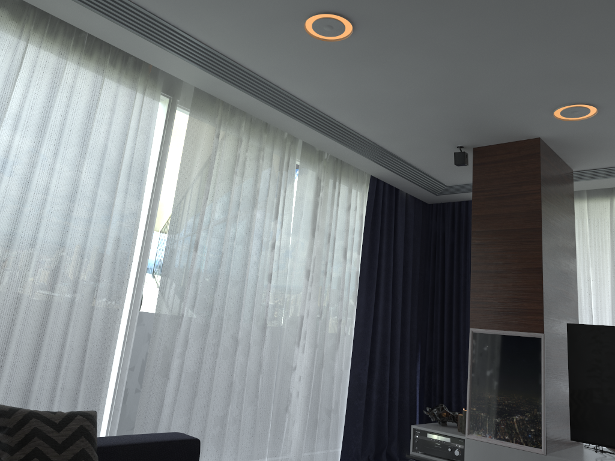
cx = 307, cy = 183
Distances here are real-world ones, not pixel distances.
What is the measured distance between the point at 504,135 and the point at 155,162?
2433 millimetres

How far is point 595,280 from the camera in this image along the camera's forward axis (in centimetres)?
463

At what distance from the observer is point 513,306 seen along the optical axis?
3.55m

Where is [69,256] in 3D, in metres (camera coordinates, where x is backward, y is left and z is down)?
(-2.93, 1.31, 0.41)

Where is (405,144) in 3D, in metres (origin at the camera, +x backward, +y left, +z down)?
(-4.15, -0.76, -0.30)

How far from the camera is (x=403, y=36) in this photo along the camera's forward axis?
8.90 ft

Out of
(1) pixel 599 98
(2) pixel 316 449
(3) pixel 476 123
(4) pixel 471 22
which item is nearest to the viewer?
(4) pixel 471 22

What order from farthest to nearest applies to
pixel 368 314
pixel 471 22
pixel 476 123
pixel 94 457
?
pixel 368 314
pixel 476 123
pixel 471 22
pixel 94 457

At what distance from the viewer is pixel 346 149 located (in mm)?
4393

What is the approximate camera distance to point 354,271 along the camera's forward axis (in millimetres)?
4752

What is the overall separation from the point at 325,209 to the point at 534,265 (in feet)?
5.65

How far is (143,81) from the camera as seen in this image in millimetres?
3346

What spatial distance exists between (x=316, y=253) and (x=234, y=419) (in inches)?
56.6

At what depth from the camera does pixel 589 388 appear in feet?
10.7

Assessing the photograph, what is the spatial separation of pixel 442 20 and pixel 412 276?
11.4 feet

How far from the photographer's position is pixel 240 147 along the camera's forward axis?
150 inches

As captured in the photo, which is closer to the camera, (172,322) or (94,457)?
(94,457)

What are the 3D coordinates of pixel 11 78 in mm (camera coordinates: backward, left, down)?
(-2718, 1519, -538)

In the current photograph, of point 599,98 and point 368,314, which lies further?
point 368,314

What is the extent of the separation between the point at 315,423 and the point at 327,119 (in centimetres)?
235

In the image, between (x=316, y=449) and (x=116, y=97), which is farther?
(x=316, y=449)

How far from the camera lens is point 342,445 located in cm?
439

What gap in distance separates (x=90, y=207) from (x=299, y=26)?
154 centimetres
